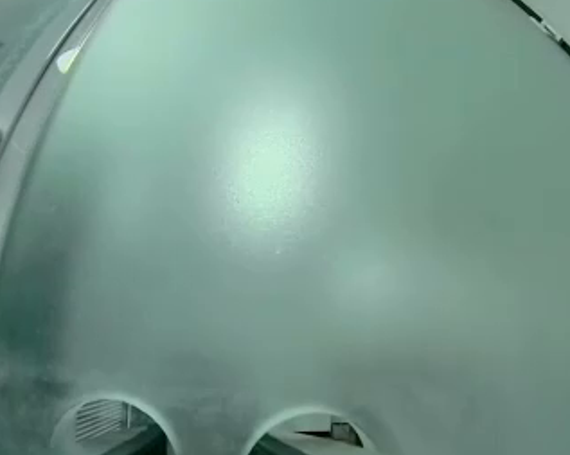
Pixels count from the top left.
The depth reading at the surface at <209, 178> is 123 millimeters.
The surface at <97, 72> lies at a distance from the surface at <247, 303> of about 167 millimeters.
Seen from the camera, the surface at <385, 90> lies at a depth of 175 millimeters.
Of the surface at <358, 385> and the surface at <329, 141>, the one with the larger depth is the surface at <329, 141>.
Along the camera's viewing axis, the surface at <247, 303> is 105 millimeters out.
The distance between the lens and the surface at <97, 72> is 139 millimeters.
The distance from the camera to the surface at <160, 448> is 73 millimeters.
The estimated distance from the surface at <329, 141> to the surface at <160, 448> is 161 millimeters.
